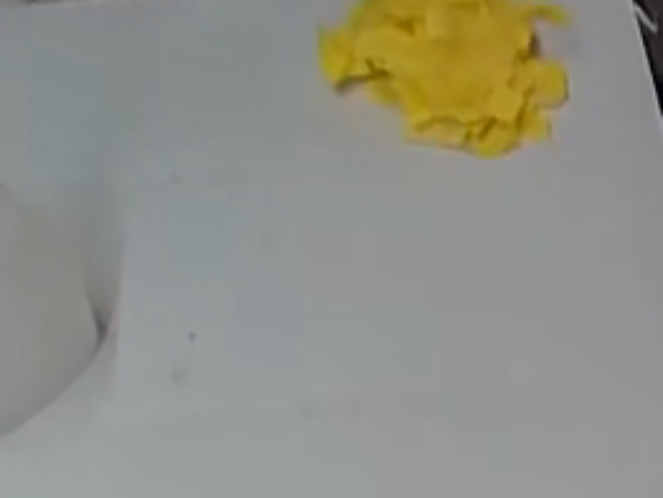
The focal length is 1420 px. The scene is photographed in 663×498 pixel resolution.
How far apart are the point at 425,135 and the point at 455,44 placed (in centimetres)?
2.5

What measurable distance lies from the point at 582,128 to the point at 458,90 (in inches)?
1.27

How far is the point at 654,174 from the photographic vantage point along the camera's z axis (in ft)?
1.060

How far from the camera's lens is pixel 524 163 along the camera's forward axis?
1.072ft

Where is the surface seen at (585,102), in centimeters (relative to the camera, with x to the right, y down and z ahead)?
(6.0, -3.5, 33.3)

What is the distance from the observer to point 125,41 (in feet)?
1.214

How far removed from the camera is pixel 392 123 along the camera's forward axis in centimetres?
33.4

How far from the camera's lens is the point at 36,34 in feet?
1.225

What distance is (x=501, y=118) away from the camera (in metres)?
0.325

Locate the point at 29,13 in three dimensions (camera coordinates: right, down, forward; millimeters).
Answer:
(-79, -62, 377)

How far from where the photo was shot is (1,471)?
29.6 cm

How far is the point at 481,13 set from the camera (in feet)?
1.062

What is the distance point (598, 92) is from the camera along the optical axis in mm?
334

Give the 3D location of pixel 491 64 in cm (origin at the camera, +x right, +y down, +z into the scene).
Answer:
(3.6, -4.2, 32.0)
